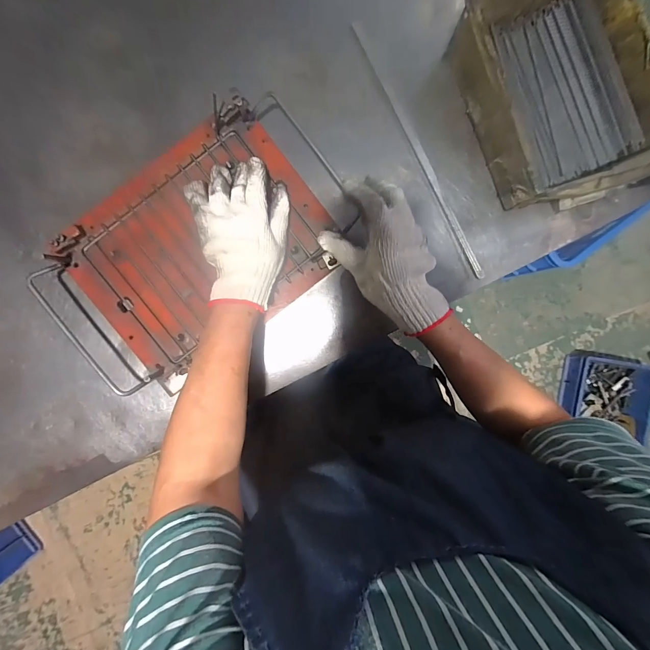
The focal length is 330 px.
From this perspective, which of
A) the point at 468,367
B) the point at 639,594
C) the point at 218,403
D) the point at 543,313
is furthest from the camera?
the point at 543,313

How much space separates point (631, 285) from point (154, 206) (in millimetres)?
1508

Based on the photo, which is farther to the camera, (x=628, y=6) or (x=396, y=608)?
(x=628, y=6)

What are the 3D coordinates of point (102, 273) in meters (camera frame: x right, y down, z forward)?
(-0.281, -0.065, 0.410)

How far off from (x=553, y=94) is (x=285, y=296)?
41.6 cm

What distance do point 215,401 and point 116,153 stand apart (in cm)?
35.1

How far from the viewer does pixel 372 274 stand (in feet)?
1.106

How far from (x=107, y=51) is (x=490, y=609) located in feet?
2.141

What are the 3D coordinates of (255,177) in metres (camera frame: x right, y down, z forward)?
(-0.080, -0.170, 0.374)

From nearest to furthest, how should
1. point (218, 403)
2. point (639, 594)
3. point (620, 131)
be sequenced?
point (639, 594) → point (218, 403) → point (620, 131)

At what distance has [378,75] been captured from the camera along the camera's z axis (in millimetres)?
413

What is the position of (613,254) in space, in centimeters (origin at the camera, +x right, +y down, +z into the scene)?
(102.9, -25.0, 116.0)

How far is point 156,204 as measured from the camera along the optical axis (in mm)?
405

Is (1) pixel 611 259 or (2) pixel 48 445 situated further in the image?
(1) pixel 611 259

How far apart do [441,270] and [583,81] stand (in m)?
0.275

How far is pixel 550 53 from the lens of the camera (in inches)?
15.79

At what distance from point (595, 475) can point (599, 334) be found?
3.803 feet

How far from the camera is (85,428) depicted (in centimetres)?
43.7

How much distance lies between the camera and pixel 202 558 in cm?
22.8

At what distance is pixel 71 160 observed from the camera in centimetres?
41.7

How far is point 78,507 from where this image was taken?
119.1 centimetres

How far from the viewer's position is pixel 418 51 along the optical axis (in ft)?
1.367

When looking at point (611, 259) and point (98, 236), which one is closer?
point (98, 236)
